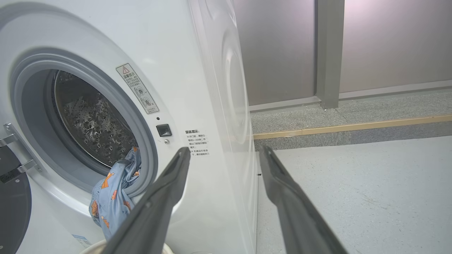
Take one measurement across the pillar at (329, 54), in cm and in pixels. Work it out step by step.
Real size ≈ 12.7 cm
Edges: (317, 54), (341, 54)
Size in pixels = 341 - 317 = 24 px
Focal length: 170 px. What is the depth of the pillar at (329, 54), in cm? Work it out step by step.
Depth = focal length * real size / size in pixels = 170 * 12.7 / 24 = 90.0 cm
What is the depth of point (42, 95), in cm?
37.9
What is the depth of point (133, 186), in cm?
39.2
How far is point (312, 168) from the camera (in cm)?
80.7
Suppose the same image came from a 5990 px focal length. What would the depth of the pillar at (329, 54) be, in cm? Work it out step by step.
Depth = focal length * real size / size in pixels = 5990 * 12.7 / 24 = 3169.7 cm
